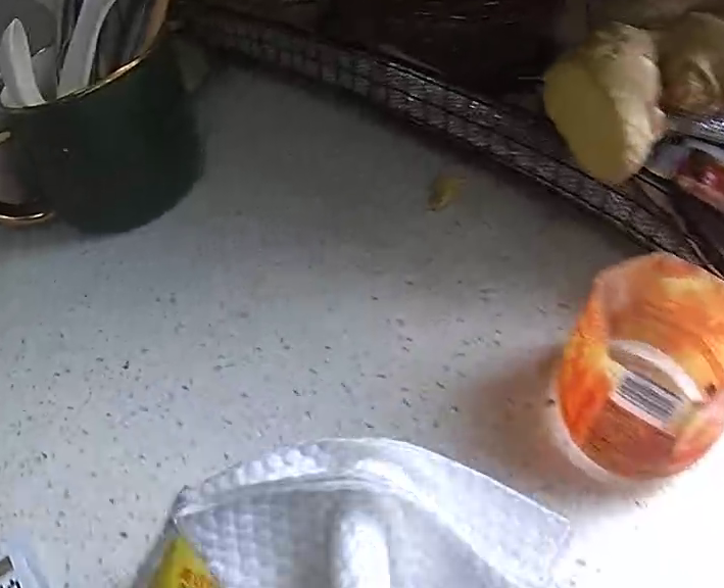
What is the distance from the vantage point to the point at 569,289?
0.861ft

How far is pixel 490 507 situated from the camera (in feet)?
0.434

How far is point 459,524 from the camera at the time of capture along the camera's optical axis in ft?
0.409

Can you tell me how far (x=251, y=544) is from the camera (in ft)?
0.397

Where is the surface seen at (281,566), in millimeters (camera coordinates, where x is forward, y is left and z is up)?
(119, 17, -55)

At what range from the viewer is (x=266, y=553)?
0.394ft

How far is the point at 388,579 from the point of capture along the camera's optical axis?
11.8 centimetres

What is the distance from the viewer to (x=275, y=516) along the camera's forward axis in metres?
0.121

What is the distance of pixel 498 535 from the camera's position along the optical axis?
0.428ft

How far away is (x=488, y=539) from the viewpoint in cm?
12.9

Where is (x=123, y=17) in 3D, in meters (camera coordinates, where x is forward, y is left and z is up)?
(0.273, 0.113, 0.143)
